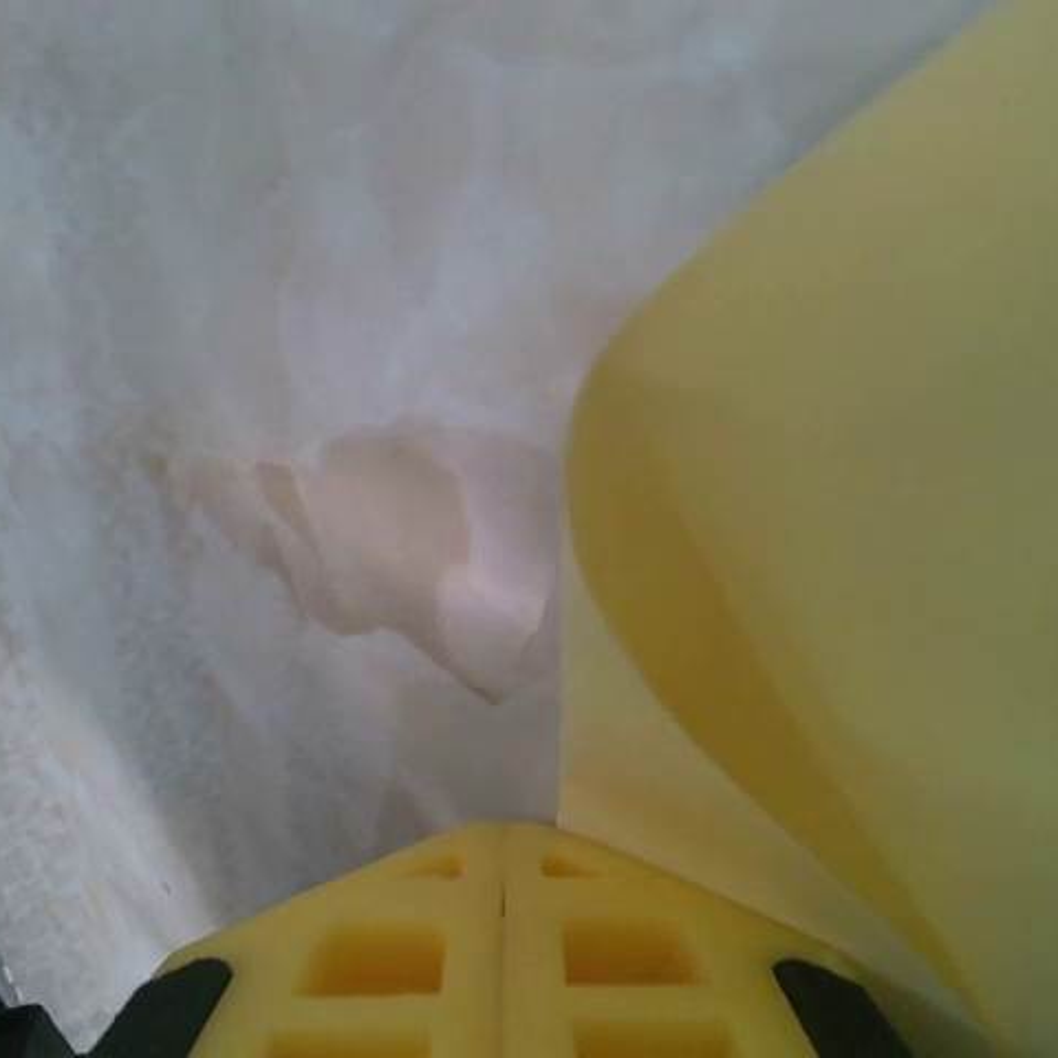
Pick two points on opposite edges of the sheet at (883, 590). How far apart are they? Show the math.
Physical span ≈ 6.1 cm
Opposite edges: (883, 100), (883, 973)
Span in pixels = 973 - 100 = 873 px
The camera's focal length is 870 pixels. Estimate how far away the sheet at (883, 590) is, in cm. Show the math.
Distance = focal length * physical span / span in pixels = 870 * 6.1 / 873 = 6.1 cm
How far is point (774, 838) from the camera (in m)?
0.069
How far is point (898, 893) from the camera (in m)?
0.062
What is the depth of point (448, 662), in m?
0.093
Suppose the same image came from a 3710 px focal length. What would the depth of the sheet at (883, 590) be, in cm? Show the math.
Distance = focal length * physical span / span in pixels = 3710 * 6.1 / 873 = 25.9 cm
